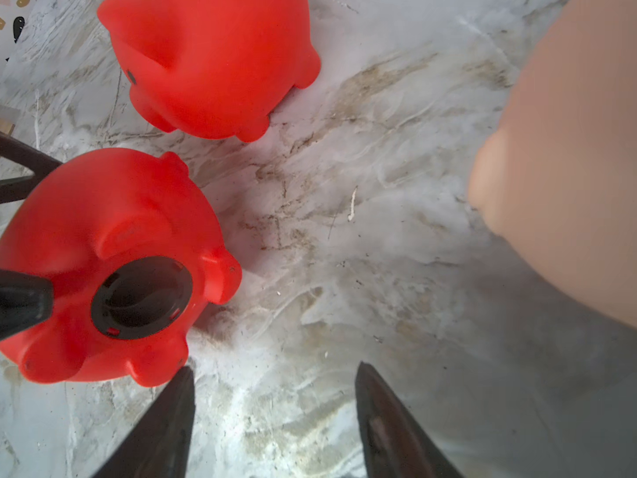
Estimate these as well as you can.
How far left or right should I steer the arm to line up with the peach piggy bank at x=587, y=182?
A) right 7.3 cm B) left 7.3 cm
A) right 7.3 cm
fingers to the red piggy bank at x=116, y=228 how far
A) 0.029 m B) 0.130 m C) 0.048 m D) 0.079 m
D) 0.079 m
